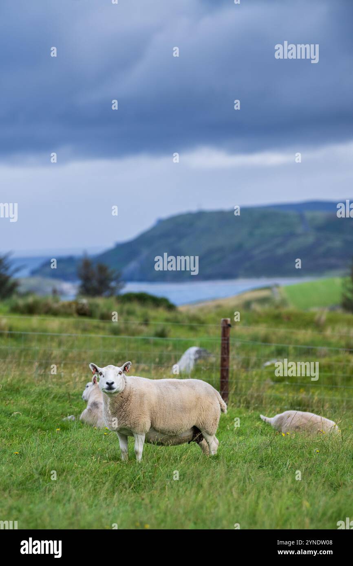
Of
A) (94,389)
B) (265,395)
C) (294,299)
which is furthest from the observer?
(294,299)

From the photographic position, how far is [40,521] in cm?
523

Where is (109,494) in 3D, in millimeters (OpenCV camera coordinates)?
(-679, 2148, 6027)

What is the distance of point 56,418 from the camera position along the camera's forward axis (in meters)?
9.13

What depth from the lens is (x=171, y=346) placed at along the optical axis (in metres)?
18.1

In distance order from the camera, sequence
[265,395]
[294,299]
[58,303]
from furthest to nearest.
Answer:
1. [294,299]
2. [58,303]
3. [265,395]

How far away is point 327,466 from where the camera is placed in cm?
714

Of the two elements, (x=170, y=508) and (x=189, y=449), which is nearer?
(x=170, y=508)

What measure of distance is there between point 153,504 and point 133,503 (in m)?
0.23

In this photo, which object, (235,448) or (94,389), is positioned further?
(94,389)

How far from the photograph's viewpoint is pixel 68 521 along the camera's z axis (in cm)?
521

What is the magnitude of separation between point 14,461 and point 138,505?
1935mm

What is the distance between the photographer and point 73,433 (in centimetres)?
823

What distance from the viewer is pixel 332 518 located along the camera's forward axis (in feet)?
18.1

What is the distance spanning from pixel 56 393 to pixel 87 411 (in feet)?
4.90

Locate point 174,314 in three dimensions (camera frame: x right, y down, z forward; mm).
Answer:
(-82, 1395, 26641)

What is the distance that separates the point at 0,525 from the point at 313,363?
41.0ft

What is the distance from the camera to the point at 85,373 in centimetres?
1270

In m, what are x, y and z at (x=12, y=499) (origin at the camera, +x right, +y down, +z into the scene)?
(-1.59, 2.09, 5.75)

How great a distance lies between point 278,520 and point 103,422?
155 inches

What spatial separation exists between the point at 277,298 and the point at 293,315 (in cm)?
1232
